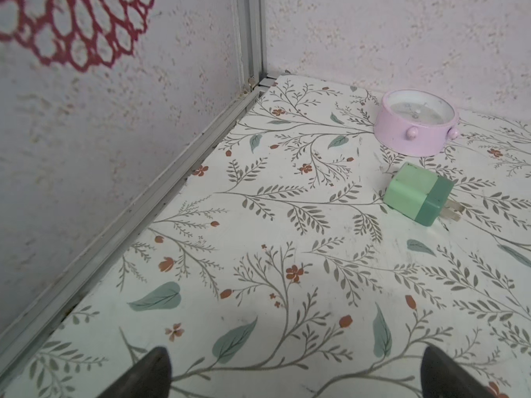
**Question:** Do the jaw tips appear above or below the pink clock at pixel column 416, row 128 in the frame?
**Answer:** Below

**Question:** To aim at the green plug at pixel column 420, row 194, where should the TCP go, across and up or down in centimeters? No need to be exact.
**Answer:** 10 cm to the right; 0 cm up

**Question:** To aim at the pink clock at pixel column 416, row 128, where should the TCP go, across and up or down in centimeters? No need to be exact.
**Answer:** 12 cm to the right; 4 cm up

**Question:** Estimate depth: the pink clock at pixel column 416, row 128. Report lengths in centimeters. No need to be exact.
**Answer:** Roughly 27 cm

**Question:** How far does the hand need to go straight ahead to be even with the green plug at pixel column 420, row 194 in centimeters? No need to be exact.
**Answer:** Roughly 13 cm

